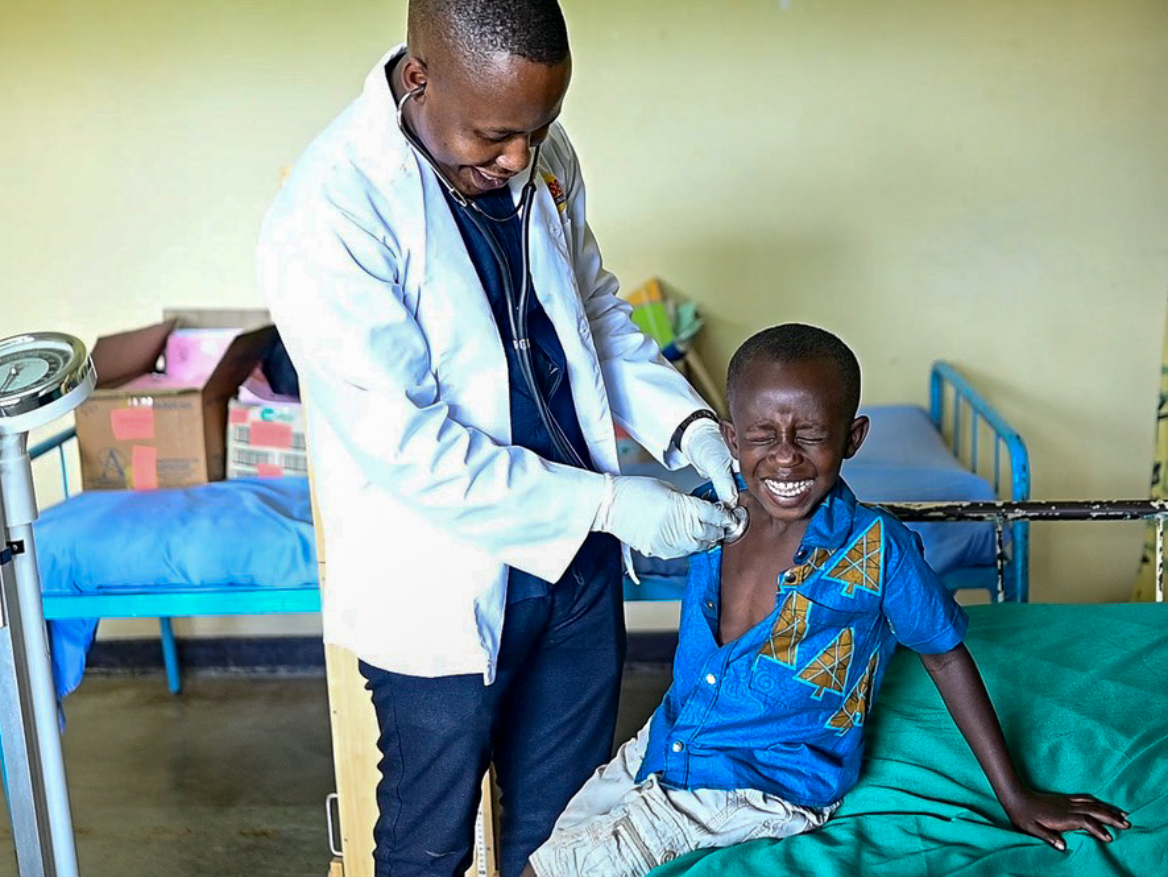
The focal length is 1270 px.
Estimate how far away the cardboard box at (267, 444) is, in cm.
370.3
